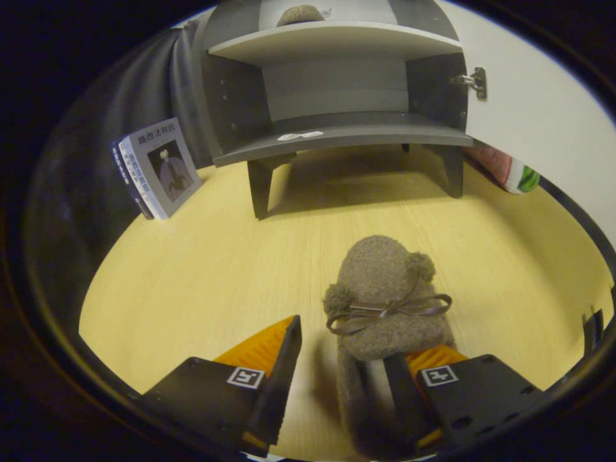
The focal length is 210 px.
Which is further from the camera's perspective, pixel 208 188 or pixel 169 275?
pixel 208 188

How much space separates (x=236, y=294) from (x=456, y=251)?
0.281 m

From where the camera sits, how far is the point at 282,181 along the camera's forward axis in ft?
1.478

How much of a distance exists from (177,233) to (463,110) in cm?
55.9

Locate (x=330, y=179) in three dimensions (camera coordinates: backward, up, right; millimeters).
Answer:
(-418, 122, 44)

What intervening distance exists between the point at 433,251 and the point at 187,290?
0.332 metres

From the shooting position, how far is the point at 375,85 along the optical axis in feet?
1.248

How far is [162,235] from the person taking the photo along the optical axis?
37.6 centimetres

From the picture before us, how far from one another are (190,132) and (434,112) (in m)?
0.761

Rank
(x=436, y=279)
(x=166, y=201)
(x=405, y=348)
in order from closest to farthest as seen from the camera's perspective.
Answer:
(x=405, y=348) → (x=436, y=279) → (x=166, y=201)

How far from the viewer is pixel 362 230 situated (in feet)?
0.920

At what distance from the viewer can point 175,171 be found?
1.432ft

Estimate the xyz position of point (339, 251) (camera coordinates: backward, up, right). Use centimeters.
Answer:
(-25.7, -3.0, 3.8)

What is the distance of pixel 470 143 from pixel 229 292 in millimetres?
386

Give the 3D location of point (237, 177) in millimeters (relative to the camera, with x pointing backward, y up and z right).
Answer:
(-535, 166, -197)

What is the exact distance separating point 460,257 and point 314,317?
193mm

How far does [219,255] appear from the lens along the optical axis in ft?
0.955

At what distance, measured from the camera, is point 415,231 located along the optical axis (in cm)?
25.9

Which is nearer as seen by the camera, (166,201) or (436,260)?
(436,260)

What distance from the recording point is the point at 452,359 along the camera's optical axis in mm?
67

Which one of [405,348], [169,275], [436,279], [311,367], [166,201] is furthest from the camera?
[166,201]

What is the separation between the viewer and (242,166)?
0.608 m
